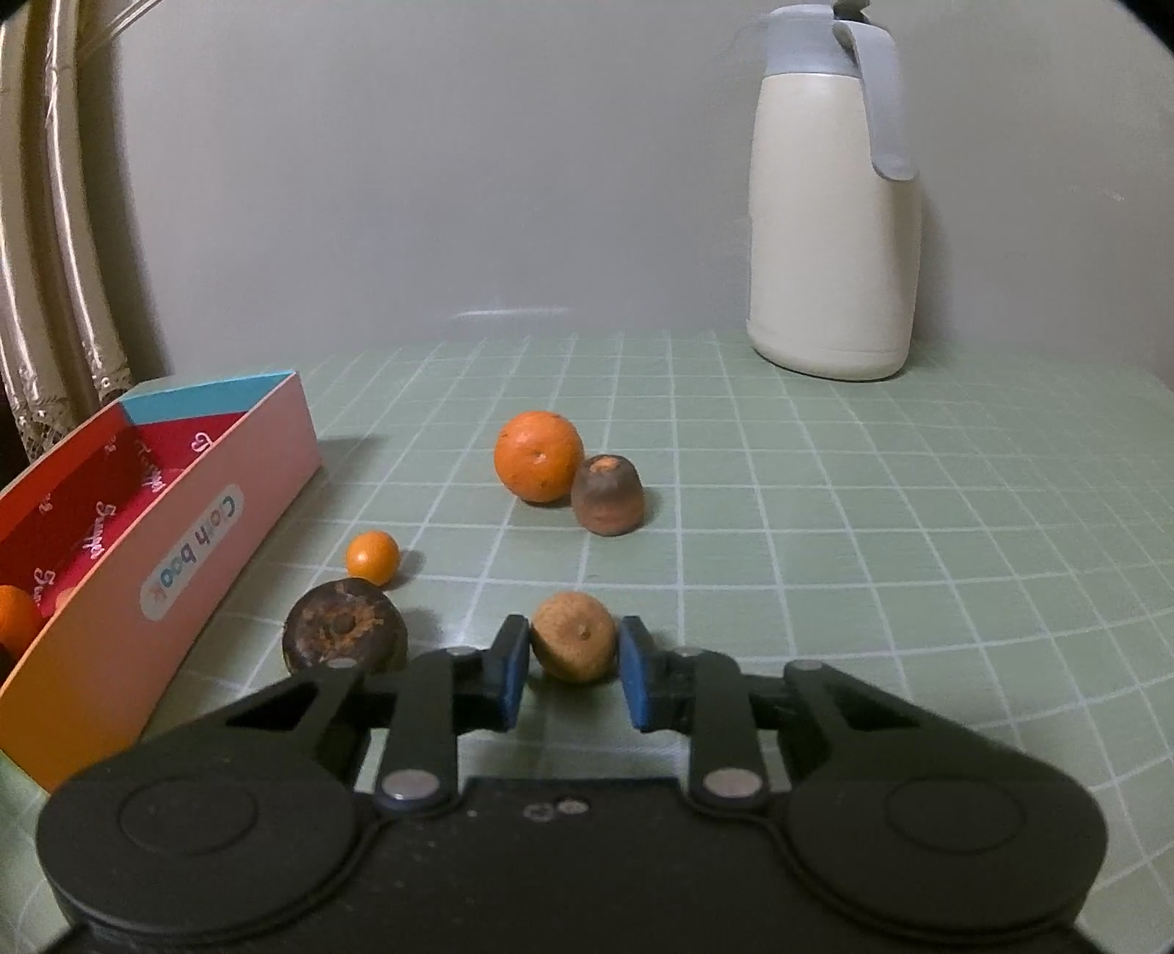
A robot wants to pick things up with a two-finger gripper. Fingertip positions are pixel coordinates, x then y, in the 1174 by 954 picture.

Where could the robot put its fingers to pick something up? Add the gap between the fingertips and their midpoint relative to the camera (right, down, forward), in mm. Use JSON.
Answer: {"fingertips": [[528, 509], [688, 510]], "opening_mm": 67, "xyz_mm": [13, 4, 228]}

